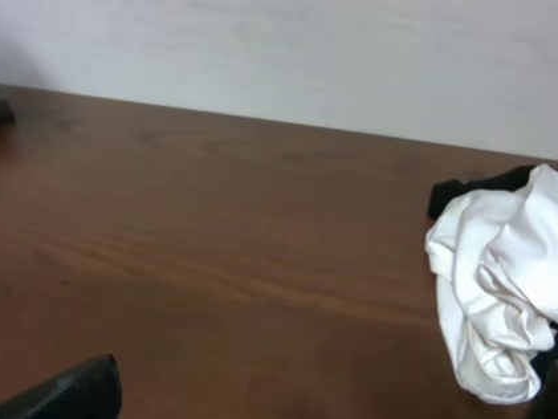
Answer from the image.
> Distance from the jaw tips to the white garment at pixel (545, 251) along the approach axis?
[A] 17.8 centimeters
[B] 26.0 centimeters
[A]
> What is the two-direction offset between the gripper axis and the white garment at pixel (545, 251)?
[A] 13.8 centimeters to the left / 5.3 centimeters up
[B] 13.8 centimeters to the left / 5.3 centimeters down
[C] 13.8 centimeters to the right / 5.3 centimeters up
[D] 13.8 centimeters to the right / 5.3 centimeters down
[D]
